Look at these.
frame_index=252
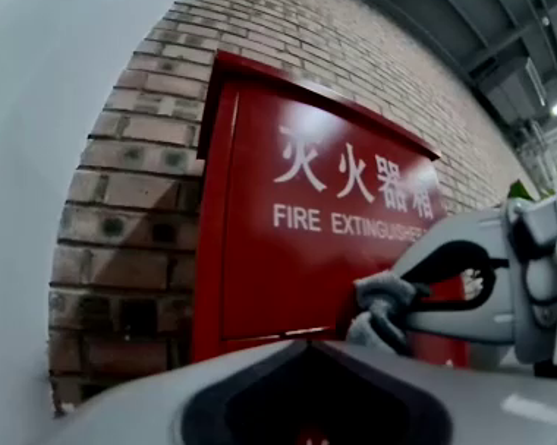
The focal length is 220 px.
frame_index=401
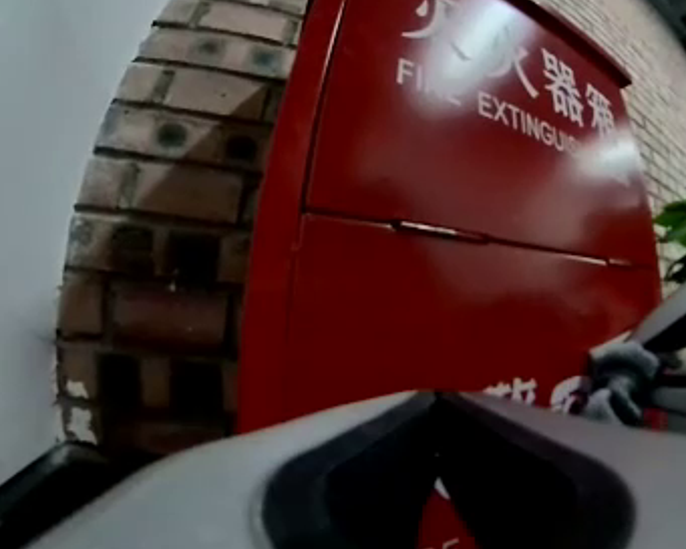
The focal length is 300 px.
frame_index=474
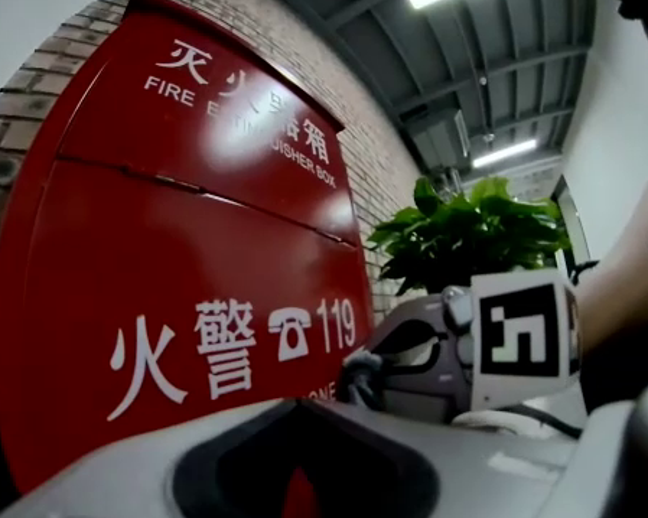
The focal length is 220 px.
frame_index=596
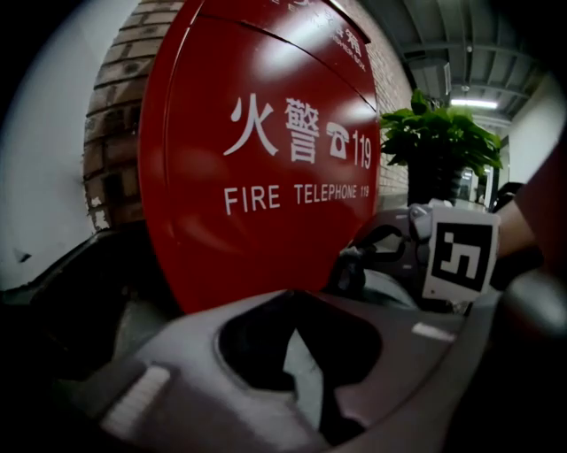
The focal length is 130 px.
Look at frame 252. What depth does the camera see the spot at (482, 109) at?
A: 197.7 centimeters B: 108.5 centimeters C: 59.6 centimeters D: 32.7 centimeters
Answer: A
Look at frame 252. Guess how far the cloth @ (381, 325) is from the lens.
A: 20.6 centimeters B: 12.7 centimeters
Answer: B
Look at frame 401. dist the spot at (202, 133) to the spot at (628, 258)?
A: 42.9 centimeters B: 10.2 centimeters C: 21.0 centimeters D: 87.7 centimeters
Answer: A
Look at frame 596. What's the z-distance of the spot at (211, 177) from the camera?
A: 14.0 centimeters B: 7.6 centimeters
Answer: B
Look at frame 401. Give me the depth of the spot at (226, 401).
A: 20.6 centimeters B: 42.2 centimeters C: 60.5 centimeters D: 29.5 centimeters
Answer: D
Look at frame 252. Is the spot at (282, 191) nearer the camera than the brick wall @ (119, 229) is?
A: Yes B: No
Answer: A
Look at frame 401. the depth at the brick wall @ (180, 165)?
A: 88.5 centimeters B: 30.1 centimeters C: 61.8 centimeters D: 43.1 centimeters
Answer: B
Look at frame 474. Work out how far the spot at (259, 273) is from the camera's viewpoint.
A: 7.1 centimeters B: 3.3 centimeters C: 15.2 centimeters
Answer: C
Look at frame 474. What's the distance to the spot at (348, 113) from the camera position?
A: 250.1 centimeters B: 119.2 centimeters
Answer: B
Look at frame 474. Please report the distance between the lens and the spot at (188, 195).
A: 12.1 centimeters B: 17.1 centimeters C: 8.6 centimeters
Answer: A
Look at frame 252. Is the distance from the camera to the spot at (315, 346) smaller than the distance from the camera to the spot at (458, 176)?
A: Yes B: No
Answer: A
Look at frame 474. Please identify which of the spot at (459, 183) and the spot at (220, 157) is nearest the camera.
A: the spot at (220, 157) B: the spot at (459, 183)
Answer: A
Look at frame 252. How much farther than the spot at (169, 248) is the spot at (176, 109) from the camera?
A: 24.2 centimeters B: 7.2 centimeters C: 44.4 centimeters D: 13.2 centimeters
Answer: B
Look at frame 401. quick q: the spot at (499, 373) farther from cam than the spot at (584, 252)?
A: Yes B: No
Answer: B
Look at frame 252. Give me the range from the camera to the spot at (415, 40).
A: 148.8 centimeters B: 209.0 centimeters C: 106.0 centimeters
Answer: A
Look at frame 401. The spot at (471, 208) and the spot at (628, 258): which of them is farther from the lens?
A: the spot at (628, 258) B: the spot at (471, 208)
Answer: A
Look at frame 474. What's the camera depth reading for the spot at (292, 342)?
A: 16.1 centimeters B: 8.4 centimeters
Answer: A
